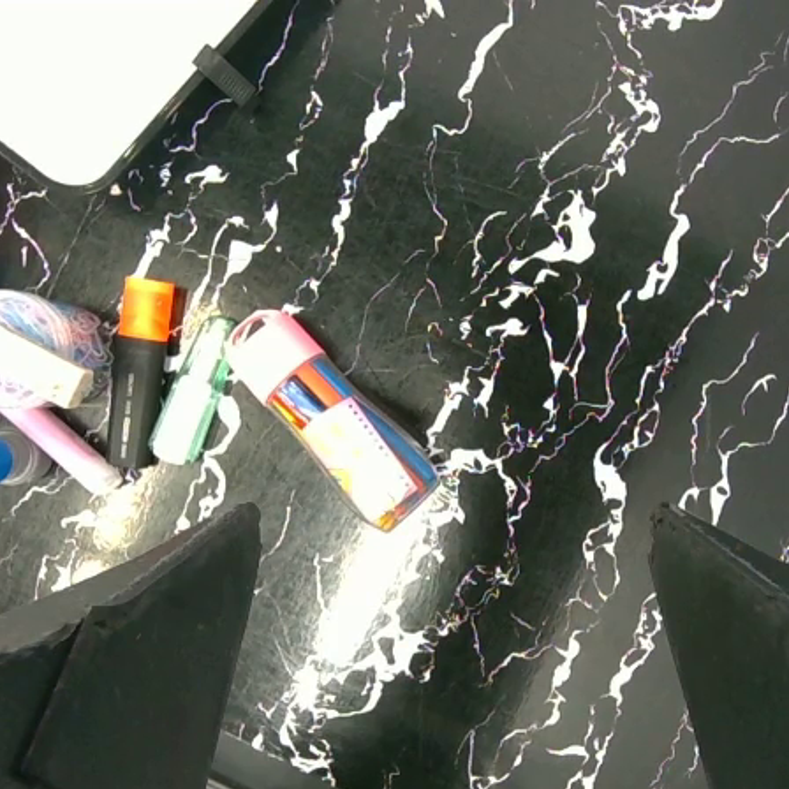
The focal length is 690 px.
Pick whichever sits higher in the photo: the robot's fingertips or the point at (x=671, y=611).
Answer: The robot's fingertips.
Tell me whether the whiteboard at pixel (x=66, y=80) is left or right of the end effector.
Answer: Left.
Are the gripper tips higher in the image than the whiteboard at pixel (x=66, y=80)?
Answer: No.
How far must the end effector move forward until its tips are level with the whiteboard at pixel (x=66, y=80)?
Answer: 0.28 meters.
